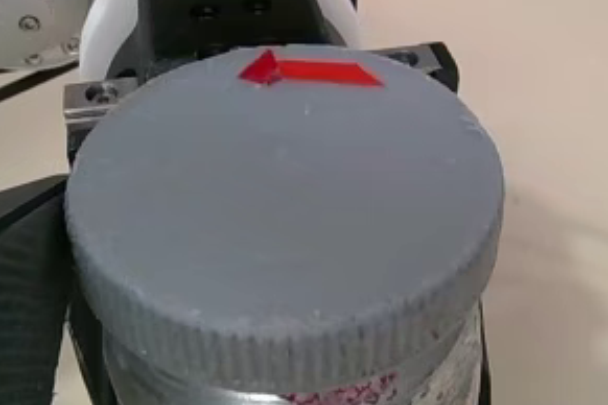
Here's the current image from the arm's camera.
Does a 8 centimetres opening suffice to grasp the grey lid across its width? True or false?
true
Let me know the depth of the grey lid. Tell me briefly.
About 8.1 centimetres.
